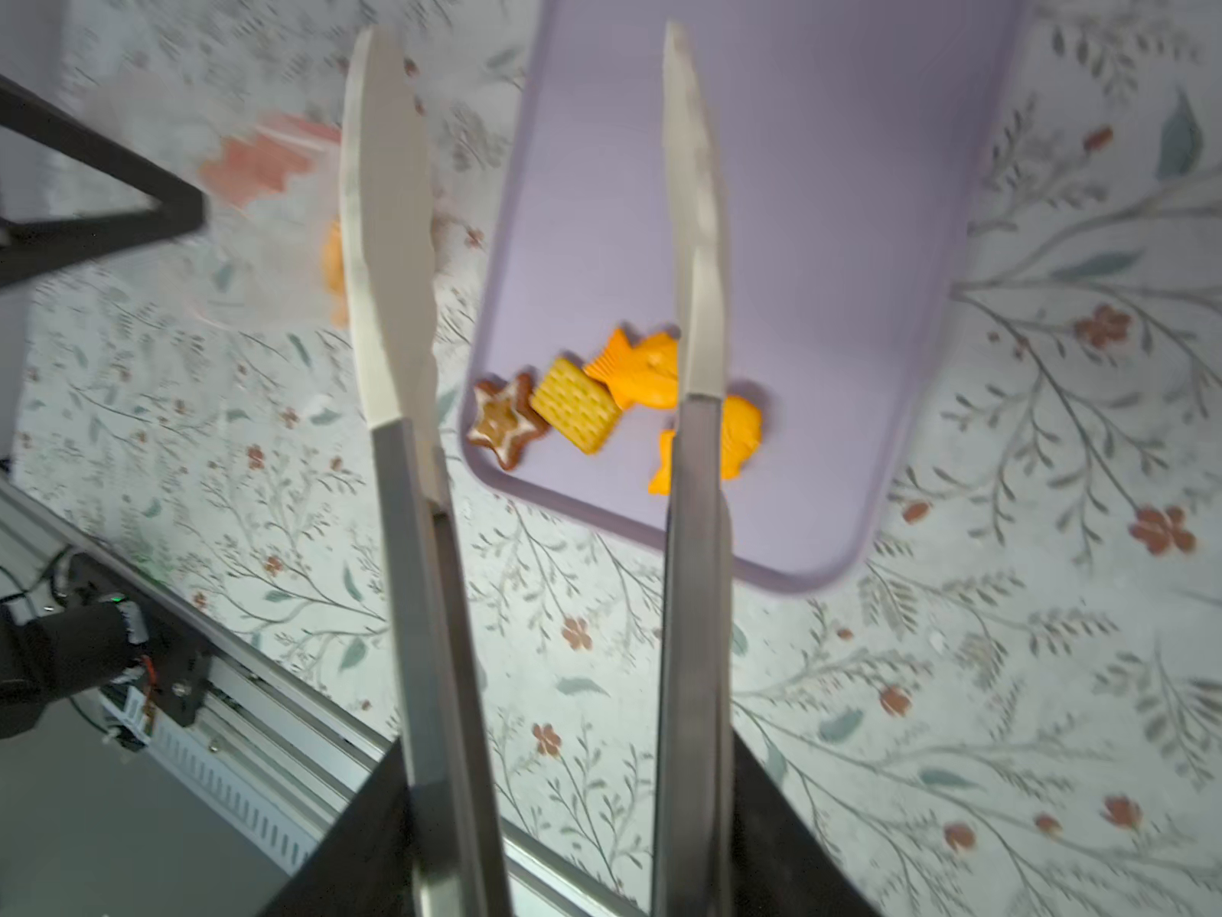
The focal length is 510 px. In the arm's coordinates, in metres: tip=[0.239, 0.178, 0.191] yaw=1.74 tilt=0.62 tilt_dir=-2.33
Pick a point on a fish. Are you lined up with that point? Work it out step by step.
Fish: pixel (638, 371)
Spot straight below the gripper: (572, 742)
Gap right in the image: about -0.033 m (measured parallel to the ground, though from here the point appears right of the landing spot)
Gap up in the image: about 0.092 m
Image right, in the arm's axes = (cos(yaw), sin(yaw)) = (cos(1.74), sin(1.74)) = (-0.168, 0.986)
Image up, in the arm's axes = (-sin(yaw), cos(yaw)) = (-0.986, -0.168)
Move = gap right * image right + gap up * image up = -0.033 * (-0.168, 0.986) + 0.092 * (-0.986, -0.168) = (-0.085, -0.048) m
Target = tip + move = (0.239, 0.178) + (-0.085, -0.048) = (0.154, 0.130) m
Distance to move = sqrt((-0.085)^2 + (-0.048)^2) = 0.098 m
Lined up (within 0.02 m)? 0.098 >= 0.02, so no
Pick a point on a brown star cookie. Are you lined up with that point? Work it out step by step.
Brown star cookie: pixel (506, 425)
Spot straight below the gripper: (572, 742)
Gap right in the image: about -0.109 m
Gap up in the image: about 0.068 m
Image right, in the arm's axes = (cos(yaw), sin(yaw)) = (cos(1.74), sin(1.74)) = (-0.168, 0.986)
Image up, in the arm's axes = (-sin(yaw), cos(yaw)) = (-0.986, -0.168)
Move = gap right * image right + gap up * image up = -0.109 * (-0.168, 0.986) + 0.068 * (-0.986, -0.168) = (-0.049, -0.119) m
Target = tip + move = (0.239, 0.178) + (-0.049, -0.119) = (0.190, 0.059) m
Distance to move = sqrt((-0.049)^2 + (-0.119)^2) = 0.129 m
Lined up (within 0.02 m)? 0.129 >= 0.02, so no
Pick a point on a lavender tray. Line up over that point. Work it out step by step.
Lavender tray: pixel (852, 90)
Spot straight below the gripper: (572, 742)
Gap right in the image: about 0.064 m
Gap up in the image: about 0.209 m
Image right, in the arm's axes = (cos(yaw), sin(yaw)) = (cos(1.74), sin(1.74)) = (-0.168, 0.986)
Image up, in the arm's axes = (-sin(yaw), cos(yaw)) = (-0.986, -0.168)
Move = gap right * image right + gap up * image up = 0.064 * (-0.168, 0.986) + 0.209 * (-0.986, -0.168) = (-0.217, 0.028) m
Target = tip + move = (0.239, 0.178) + (-0.217, 0.028) = (0.022, 0.206) m
Distance to move = sqrt((-0.217)^2 + 0.028^2) = 0.219 m
Lined up to begin with (within 0.02 m)? 0.219 >= 0.02, so no
